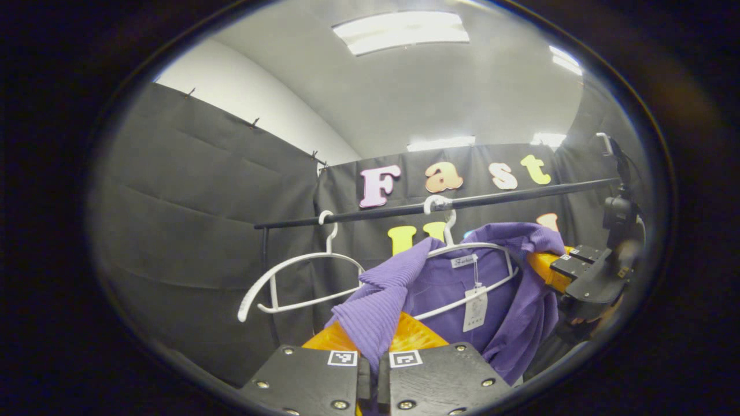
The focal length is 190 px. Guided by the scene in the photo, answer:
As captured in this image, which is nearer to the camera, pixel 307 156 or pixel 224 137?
pixel 224 137

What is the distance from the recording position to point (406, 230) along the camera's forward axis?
1.04 m

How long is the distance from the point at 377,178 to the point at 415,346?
48.19 inches

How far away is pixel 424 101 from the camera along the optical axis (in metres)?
1.85

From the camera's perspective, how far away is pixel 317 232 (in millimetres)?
1215

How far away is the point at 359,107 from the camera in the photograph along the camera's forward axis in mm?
2051

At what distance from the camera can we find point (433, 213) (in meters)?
1.03

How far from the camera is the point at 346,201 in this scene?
1260 millimetres

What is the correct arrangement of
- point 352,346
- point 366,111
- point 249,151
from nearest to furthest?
point 352,346 < point 249,151 < point 366,111

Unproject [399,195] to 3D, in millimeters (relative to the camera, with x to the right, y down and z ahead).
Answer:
(187, -108, 1153)

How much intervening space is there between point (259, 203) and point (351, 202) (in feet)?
1.98

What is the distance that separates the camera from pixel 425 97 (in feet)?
5.87

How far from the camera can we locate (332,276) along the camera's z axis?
104.3 cm

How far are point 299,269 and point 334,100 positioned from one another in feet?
7.11

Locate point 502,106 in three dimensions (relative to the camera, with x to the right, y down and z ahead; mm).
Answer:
(1713, -1534, 1554)

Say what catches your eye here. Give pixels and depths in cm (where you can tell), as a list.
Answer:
- purple ribbed cardigan [445,289]
- black rail [509,196]: 24.6 cm
- empty white hanger [300,276]
- paper tag [474,309]

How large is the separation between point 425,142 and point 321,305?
2.82 metres

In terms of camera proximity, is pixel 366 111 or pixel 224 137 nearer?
pixel 224 137
